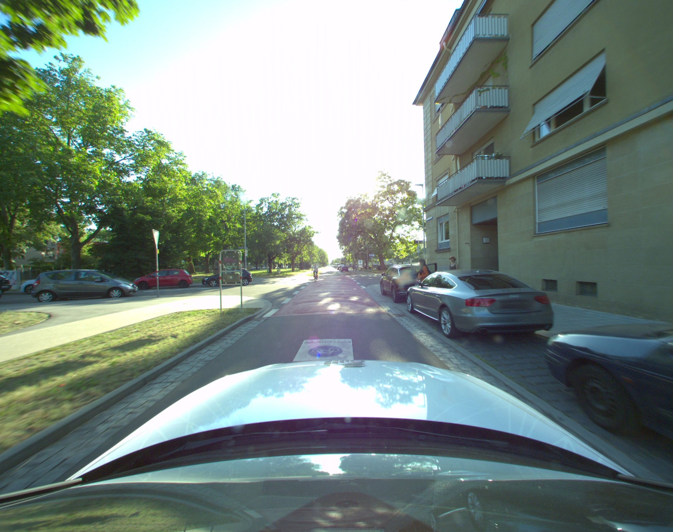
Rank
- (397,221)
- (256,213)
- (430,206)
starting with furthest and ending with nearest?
(256,213), (397,221), (430,206)

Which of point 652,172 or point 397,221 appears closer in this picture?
point 652,172

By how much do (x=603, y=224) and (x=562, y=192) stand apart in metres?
1.89

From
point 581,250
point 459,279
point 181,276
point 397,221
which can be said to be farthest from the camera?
point 397,221

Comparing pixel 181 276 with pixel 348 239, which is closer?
pixel 181 276

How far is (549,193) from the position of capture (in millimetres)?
8646

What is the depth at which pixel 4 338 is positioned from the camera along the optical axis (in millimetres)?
5461

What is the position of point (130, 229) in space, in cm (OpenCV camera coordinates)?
(-2220, -367, 2660)

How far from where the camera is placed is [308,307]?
31.4ft

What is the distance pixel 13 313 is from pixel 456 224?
61.7 feet

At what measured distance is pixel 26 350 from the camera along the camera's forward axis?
4.73m

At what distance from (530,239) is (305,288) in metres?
12.3

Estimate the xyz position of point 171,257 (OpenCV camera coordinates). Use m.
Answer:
(-17.14, -0.69, 25.44)

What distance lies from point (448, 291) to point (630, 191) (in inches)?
216

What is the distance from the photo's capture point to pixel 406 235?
139 ft

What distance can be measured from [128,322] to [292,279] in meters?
21.5

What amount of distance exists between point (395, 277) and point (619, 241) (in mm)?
6376

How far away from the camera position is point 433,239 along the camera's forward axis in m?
17.9

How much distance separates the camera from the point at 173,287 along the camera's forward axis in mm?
21301

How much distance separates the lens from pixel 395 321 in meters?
6.99

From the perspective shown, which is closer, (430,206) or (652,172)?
(652,172)

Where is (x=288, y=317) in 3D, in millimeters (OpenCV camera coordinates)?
(-1665, 1654, 7954)

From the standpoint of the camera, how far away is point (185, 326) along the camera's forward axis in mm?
6856
